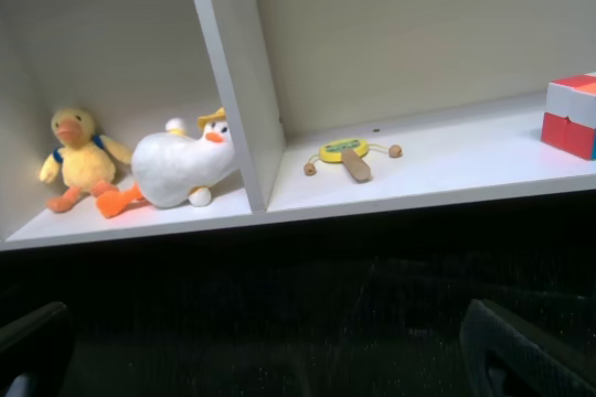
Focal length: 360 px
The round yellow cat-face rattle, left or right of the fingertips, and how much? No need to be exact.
100 millimetres to the right.

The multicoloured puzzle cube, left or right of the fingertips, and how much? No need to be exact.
249 millimetres to the right.

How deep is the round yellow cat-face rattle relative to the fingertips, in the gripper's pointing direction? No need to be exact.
Roughly 287 millimetres.

